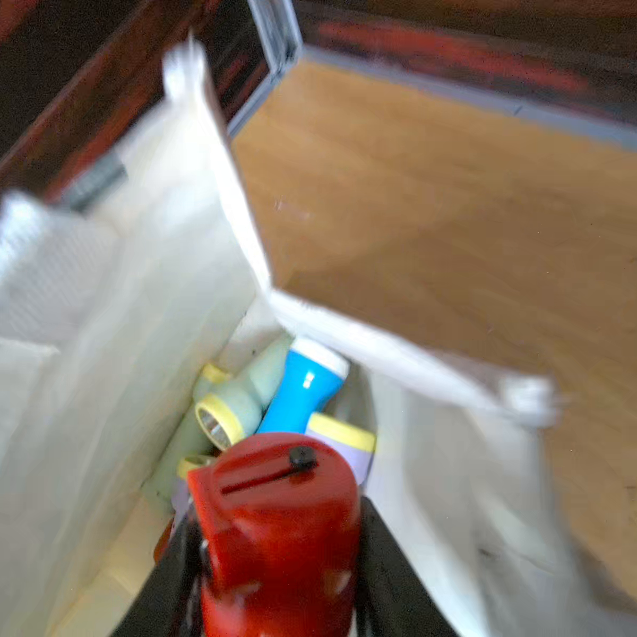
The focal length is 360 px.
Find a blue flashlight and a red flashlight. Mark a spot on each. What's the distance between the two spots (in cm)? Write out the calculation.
Blue flashlight: pixel (301, 393), depth ≈ 25.6 cm
Red flashlight: pixel (275, 512), depth ≈ 7.6 cm
Offset in the image plane ≈ 2.7 cm
Depth offset = 25.6 − 7.6 = 18.0 cm
Distance = √(offset in the image plane² + depth offset²) = √(2.7² + 18.0²) = 18.2 cm
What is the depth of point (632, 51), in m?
0.30
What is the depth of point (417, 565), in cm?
22.3
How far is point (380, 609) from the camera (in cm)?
6.8
